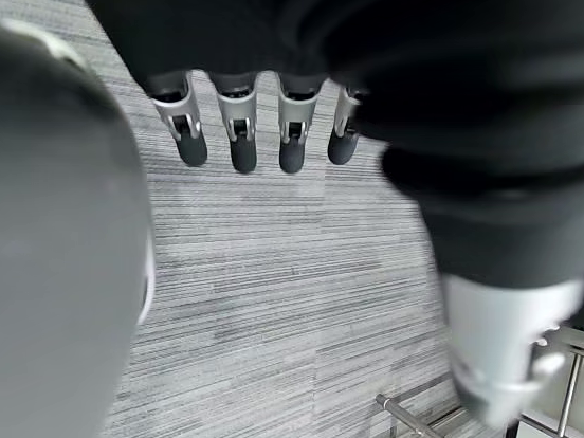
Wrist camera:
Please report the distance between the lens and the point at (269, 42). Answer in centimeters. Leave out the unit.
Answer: 6.7
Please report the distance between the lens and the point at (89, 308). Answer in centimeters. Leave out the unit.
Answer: 7.7
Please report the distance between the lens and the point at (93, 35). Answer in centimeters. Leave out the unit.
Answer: 51.9
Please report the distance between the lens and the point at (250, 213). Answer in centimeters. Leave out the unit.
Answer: 67.7
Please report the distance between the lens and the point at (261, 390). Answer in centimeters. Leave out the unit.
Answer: 74.6
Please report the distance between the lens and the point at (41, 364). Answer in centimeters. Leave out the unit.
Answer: 6.9
